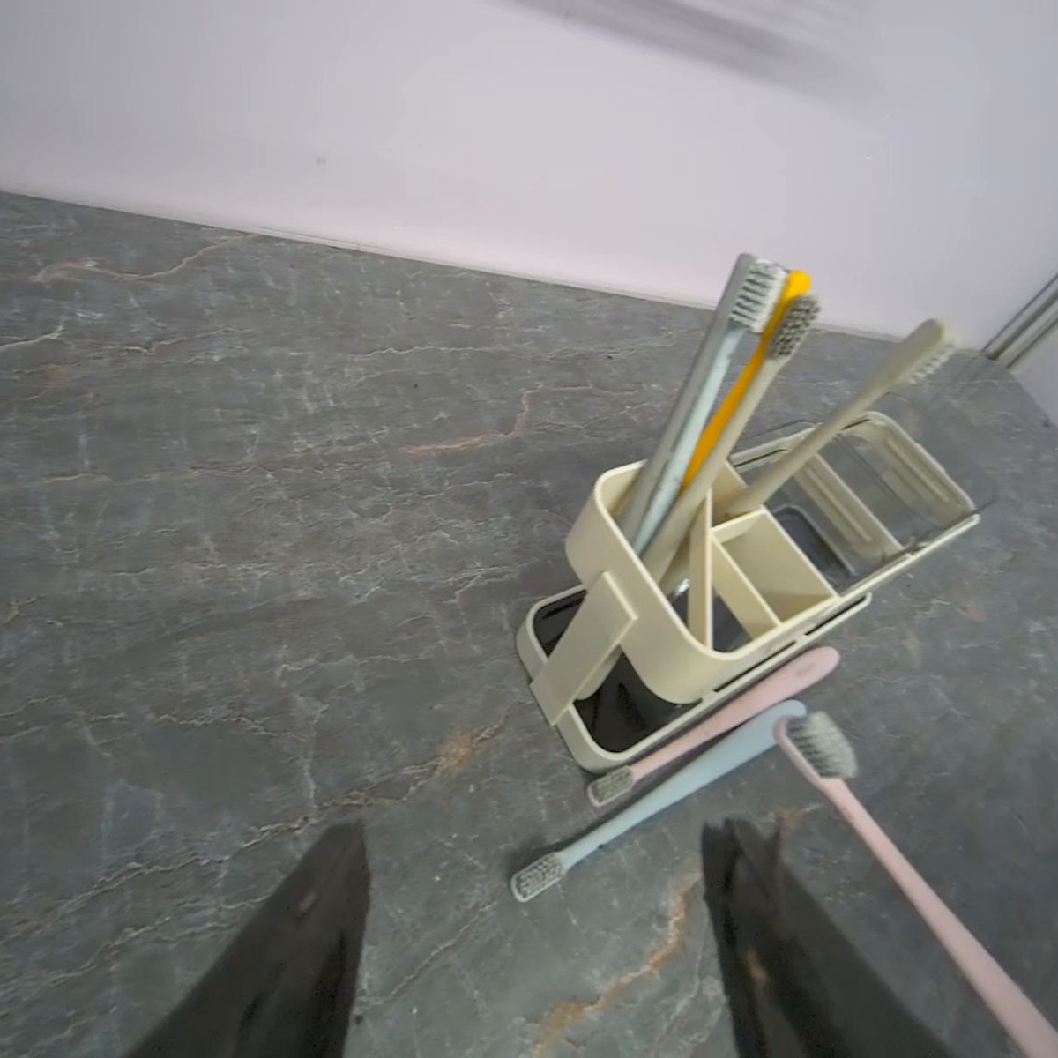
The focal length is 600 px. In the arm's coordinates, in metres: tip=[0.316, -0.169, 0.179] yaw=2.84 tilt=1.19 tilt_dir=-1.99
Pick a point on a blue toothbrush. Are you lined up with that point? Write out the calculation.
Blue toothbrush: at (661, 796)
Spot straight below the gripper: (393, 972)
Offset right in the image: about 0.113 m
Offset up in the image: about 0.064 m
Image right, in the arm's axes = (cos(yaw), sin(yaw)) = (cos(2.84), sin(2.84)) = (-0.955, 0.297)
Image up, in the arm's axes = (-sin(yaw), cos(yaw)) = (-0.297, -0.955)
Move = offset right * image right + offset up * image up = 0.113 * (-0.955, 0.297) + 0.064 * (-0.297, -0.955) = (-0.127, -0.028) m
Target = tip + move = (0.316, -0.169) + (-0.127, -0.028) = (0.189, -0.197) m
Length of the move = sqrt((-0.127)^2 + (-0.028)^2) = 0.130 m
Lined up (within 0.02 m)? 0.130 >= 0.02, so no
